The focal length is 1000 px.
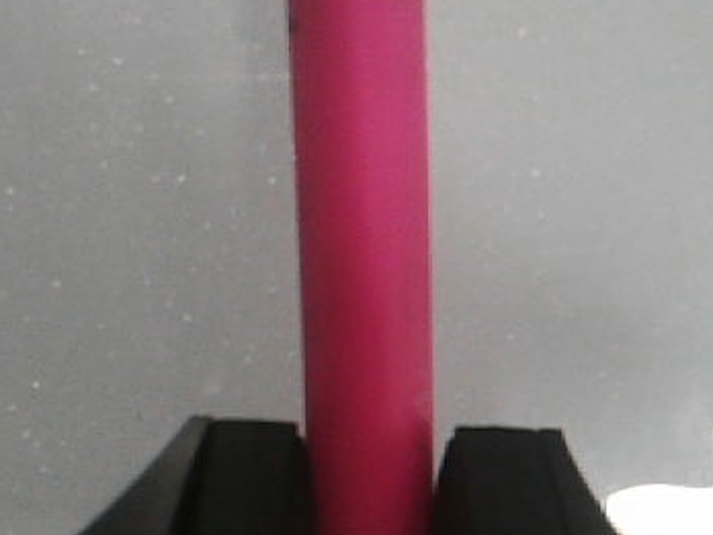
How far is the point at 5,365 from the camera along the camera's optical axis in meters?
0.120

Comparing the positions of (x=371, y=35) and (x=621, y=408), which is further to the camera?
(x=621, y=408)

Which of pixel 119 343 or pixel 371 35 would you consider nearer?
pixel 371 35

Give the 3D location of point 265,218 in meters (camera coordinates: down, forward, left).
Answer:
(-0.006, 0.119, 0.011)

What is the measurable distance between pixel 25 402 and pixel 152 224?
0.026m

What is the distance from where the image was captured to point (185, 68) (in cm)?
11.6

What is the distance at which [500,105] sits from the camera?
0.390ft

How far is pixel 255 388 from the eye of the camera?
122 mm

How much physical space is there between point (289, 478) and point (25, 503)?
0.130 ft

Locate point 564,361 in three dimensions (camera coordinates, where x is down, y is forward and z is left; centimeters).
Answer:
(1.2, 12.3, -2.6)

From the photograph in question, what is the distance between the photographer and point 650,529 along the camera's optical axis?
12.7cm

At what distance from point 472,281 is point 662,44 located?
0.118 feet

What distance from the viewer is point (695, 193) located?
12.1cm

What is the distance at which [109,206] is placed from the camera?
11.8 cm

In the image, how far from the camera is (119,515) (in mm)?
91

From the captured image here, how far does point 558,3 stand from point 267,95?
3.6cm

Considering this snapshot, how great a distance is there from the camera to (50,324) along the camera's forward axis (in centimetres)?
11.9

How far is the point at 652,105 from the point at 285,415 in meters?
0.058

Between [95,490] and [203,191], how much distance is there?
3.9 centimetres

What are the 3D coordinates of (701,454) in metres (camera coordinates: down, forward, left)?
(0.023, 0.126, -0.043)

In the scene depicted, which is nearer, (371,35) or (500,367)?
(371,35)
